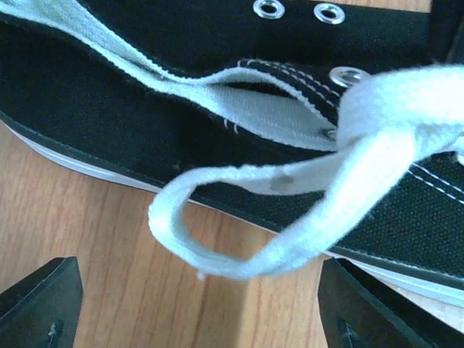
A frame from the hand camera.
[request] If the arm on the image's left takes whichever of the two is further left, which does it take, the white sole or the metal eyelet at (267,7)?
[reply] the metal eyelet
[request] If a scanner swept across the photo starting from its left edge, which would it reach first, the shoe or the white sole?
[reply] the shoe
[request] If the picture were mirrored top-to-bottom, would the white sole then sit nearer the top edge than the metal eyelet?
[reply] yes
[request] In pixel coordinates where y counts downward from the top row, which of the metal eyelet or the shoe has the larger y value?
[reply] the shoe
